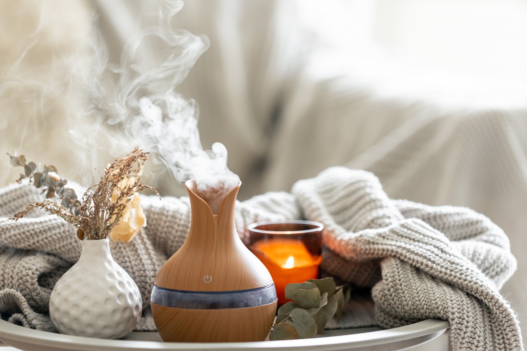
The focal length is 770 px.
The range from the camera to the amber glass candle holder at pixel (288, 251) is 29.7 inches.
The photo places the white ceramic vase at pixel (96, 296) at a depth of 25.7 inches.
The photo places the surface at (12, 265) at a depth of 28.0 inches.
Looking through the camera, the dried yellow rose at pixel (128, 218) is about 28.0 inches away.
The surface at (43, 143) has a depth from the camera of 38.8 inches.
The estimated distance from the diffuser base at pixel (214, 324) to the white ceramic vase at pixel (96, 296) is 4.2 inches.
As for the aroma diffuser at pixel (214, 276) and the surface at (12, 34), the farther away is the surface at (12, 34).
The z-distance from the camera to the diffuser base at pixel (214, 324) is 25.0 inches.
